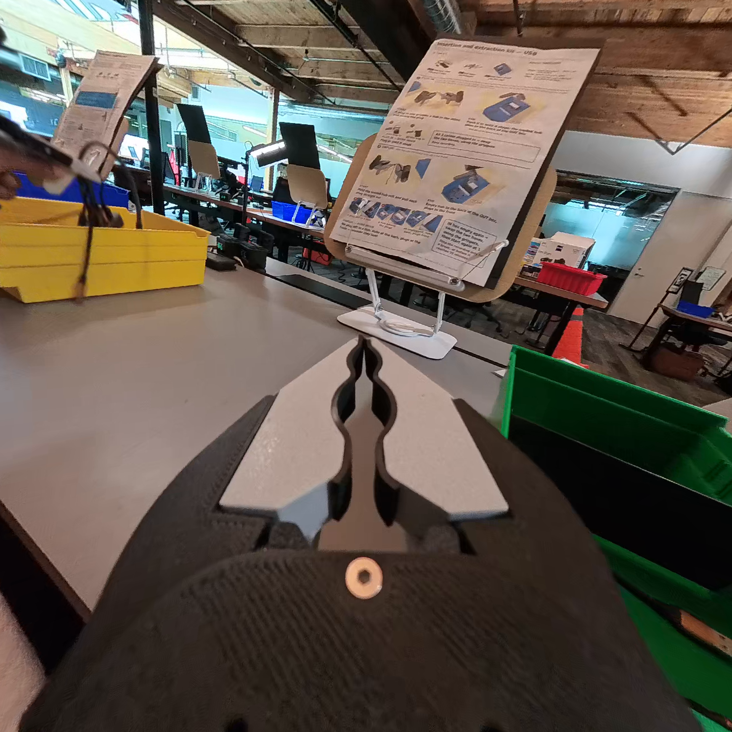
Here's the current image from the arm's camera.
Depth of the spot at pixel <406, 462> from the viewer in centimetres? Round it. The depth is 7 cm.
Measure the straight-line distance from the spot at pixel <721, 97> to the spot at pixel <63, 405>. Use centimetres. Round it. The distance is about 732 cm.
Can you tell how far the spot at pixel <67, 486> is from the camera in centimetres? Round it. I'd say 21 cm.
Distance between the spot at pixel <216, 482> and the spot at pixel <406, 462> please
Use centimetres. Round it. Looks like 4 cm.
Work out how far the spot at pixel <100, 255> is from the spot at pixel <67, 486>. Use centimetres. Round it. It comes to 39 cm.
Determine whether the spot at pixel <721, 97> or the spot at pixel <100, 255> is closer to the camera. The spot at pixel <100, 255> is in front.
